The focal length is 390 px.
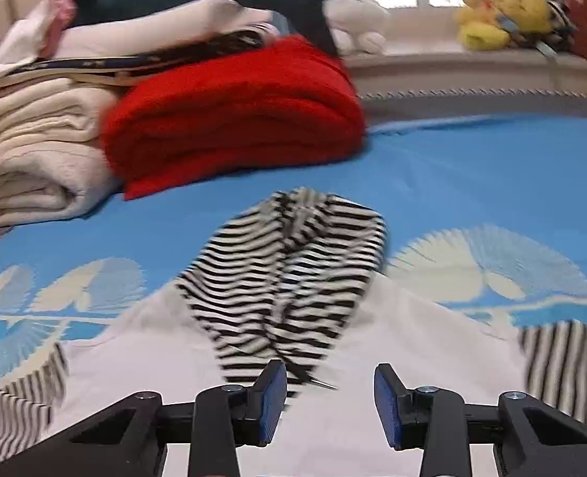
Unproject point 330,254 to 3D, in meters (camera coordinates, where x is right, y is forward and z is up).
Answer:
(0.046, 0.497, -0.021)

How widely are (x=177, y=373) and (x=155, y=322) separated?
95 mm

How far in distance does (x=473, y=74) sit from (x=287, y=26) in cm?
59.4

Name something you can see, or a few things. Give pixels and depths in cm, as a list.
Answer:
- folded red blanket (235,120): 75.2 cm
- black-and-white striped hood (293,273): 47.9 cm
- blue patterned bed cover (493,173): 62.3 cm
- small white garment (335,431): 29.2 cm

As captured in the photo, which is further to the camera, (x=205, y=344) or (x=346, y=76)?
(x=346, y=76)

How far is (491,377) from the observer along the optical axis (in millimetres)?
295

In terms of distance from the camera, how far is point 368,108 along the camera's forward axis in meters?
1.06

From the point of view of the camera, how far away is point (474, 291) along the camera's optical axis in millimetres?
401

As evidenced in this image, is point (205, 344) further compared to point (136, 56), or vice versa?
point (136, 56)

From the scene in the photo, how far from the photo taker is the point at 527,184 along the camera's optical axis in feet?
1.88

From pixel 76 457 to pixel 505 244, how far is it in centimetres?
50.7

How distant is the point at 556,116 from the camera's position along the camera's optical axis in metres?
0.83

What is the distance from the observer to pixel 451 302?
396 mm

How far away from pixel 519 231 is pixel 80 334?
62.3cm

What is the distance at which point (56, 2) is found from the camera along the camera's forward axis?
2.532ft

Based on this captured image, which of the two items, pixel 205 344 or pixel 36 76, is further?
pixel 36 76

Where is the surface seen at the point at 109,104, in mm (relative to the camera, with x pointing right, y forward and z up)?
(-446, 838, 329)

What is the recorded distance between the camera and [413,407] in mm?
89
